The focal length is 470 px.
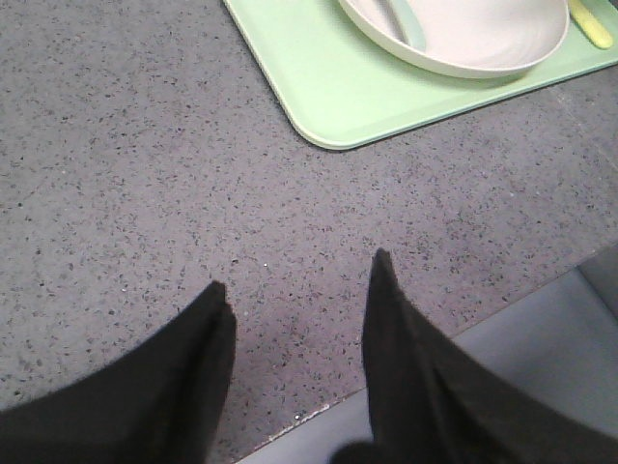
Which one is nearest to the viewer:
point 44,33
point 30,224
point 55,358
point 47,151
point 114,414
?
point 114,414

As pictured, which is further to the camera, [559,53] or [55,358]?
[559,53]

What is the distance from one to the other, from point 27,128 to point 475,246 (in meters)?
0.302

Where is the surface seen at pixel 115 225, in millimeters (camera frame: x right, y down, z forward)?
(-115, 9, 282)

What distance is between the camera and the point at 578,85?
428 mm

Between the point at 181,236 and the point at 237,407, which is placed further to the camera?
the point at 181,236

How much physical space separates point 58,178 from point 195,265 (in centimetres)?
10.0

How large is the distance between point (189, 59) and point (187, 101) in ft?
0.132

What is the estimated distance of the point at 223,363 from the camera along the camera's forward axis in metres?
0.108

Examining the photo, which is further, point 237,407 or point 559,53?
point 559,53

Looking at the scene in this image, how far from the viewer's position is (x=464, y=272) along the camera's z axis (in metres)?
0.315

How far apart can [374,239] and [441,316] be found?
64 mm

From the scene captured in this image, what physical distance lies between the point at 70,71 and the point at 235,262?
17.8 centimetres

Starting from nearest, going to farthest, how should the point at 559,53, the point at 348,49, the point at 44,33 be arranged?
the point at 44,33 < the point at 348,49 < the point at 559,53

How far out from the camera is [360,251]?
30.6cm

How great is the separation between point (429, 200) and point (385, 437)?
24.9 cm

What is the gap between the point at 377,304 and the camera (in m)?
0.123

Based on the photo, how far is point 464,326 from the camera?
297mm

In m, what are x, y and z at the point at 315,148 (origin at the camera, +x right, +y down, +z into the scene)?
(0.004, -0.044, 0.337)

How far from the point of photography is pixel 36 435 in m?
0.061

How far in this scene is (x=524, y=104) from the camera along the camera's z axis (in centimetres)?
40.2

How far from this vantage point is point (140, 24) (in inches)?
14.13

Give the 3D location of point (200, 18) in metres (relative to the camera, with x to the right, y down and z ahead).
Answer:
(-0.086, -0.150, 0.374)
